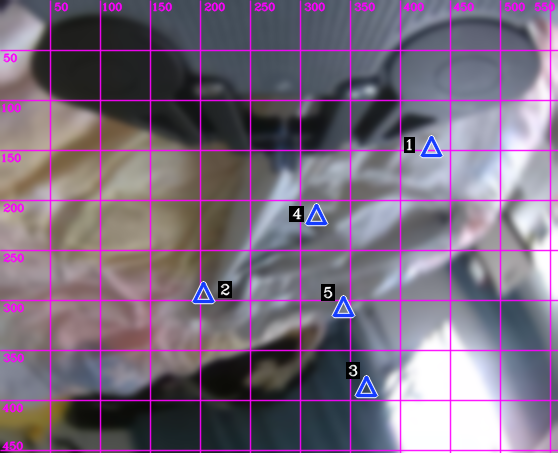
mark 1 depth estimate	258 mm
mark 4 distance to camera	293 mm
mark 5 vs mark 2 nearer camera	mark 2
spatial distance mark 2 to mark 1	335 mm
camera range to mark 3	1243 mm
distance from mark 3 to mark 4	1400 mm
